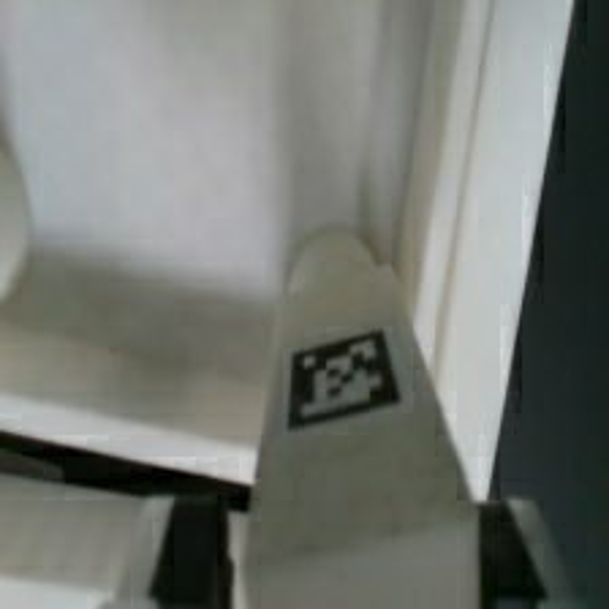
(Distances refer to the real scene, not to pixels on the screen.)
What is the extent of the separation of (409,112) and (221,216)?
2.49 inches

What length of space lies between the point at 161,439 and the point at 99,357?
0.034 meters

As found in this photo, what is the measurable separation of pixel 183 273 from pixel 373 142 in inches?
2.63

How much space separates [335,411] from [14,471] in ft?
0.426

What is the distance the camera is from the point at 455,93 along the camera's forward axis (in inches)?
4.36

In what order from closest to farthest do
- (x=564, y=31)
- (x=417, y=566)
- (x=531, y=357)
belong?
(x=417, y=566) < (x=564, y=31) < (x=531, y=357)

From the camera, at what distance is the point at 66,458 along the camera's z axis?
0.497 ft

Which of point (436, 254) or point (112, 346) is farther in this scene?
point (112, 346)

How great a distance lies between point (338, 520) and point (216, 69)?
9.4 cm

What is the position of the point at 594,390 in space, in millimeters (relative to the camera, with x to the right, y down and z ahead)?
(107, 19, 162)

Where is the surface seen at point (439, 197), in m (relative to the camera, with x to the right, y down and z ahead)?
(0.035, -0.016, 0.116)

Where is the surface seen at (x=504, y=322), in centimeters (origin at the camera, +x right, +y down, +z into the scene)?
(5.6, 0.4, 12.3)

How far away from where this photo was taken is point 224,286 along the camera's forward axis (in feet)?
0.472

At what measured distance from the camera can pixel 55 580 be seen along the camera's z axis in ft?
0.445

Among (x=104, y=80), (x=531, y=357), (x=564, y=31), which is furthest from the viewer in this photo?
(x=531, y=357)

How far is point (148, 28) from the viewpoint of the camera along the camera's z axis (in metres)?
0.128

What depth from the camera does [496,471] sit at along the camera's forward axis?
0.542ft

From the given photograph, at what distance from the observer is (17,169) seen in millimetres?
134

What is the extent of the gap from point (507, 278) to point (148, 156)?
4.29 inches

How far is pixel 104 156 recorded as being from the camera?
134 millimetres

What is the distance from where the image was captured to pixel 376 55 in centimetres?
13.3

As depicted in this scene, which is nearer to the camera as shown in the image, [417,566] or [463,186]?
[417,566]

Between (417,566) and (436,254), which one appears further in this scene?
(436,254)
